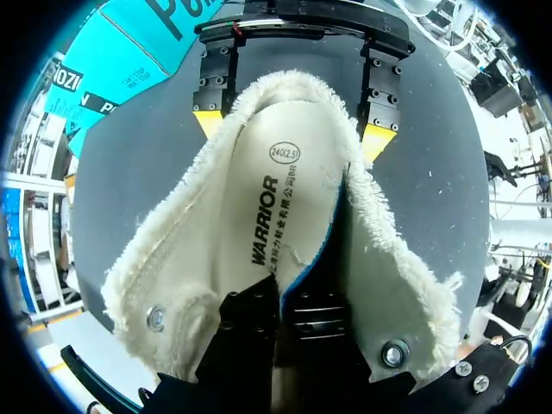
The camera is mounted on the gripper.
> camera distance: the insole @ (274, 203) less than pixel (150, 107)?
Yes
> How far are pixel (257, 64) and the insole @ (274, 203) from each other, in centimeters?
About 14.5 centimeters
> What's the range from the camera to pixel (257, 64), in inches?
About 5.2 inches
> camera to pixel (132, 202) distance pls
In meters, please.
About 0.147 meters
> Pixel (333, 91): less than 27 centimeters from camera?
Yes
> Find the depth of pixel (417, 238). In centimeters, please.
About 11.0 centimeters
